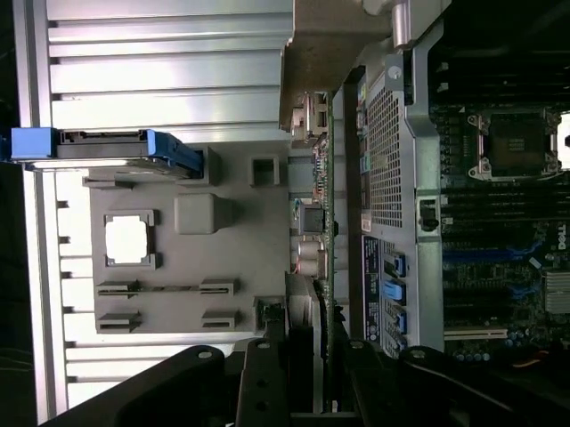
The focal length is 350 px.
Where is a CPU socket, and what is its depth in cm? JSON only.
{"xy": [515, 140], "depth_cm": 36.5}
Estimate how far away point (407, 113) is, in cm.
23.4
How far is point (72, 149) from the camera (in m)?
0.23
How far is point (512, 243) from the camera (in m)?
0.37
